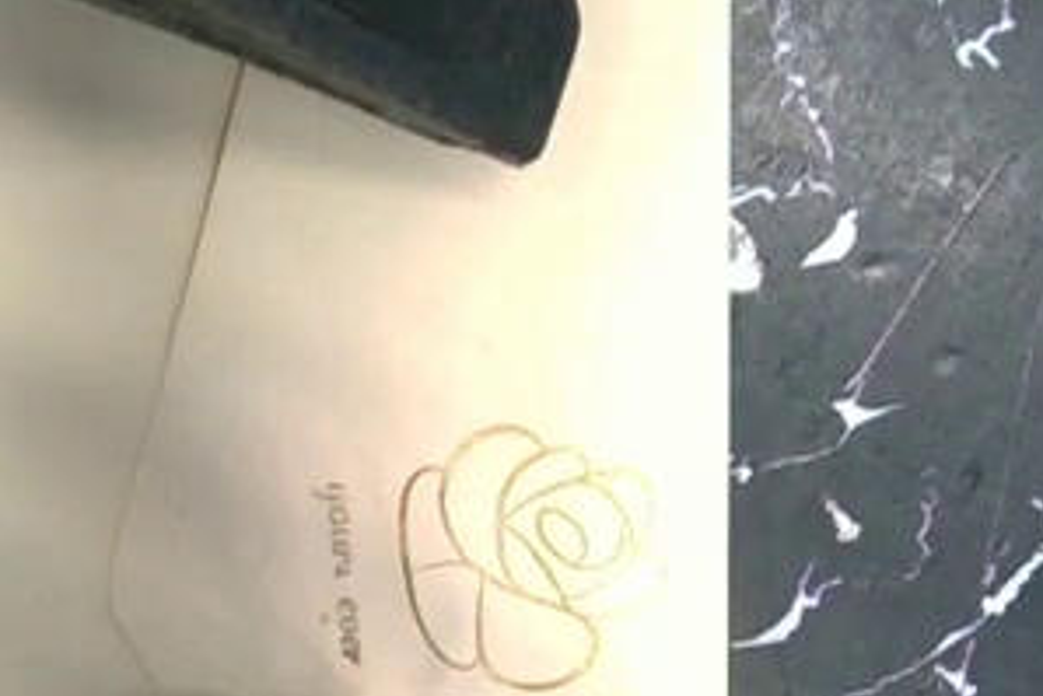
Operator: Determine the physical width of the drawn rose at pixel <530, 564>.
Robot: 0.9 in
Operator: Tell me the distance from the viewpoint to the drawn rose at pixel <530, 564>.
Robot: 5.8 in
